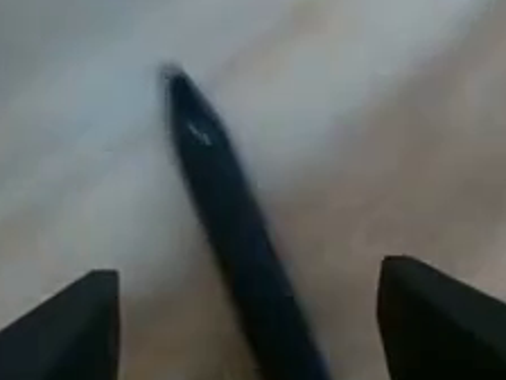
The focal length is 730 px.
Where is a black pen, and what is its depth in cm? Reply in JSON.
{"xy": [267, 317], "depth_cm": 12.0}
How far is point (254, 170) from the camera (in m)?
0.12
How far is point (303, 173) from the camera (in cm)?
12.4
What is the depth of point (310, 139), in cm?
12.5
